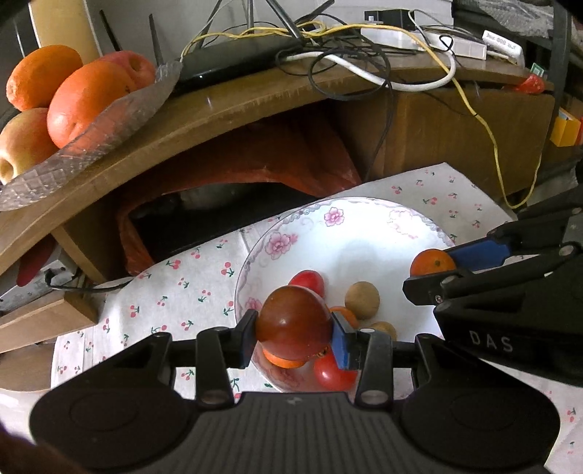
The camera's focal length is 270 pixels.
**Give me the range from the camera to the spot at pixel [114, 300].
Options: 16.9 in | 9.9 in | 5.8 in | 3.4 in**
9.9 in

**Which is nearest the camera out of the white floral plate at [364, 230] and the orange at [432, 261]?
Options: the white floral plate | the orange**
the orange

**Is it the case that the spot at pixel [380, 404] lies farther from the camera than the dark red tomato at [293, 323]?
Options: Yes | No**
No

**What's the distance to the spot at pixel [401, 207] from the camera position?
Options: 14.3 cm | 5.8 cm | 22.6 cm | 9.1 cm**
22.6 cm

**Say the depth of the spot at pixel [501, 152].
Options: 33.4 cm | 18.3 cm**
33.4 cm

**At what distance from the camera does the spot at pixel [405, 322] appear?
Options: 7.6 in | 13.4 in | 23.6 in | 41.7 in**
7.6 in

